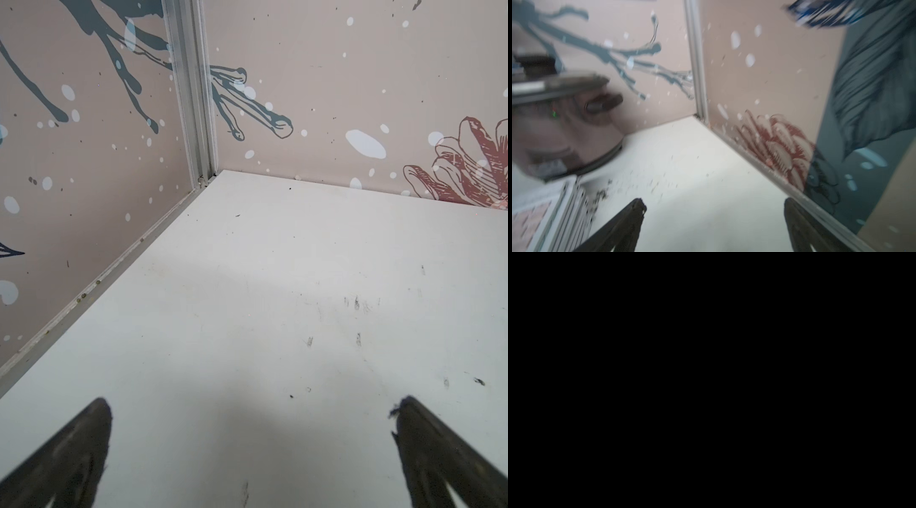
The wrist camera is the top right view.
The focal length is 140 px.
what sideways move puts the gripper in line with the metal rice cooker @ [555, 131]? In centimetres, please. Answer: 27.9 cm left
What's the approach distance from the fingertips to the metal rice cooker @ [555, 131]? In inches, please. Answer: 6.0 in
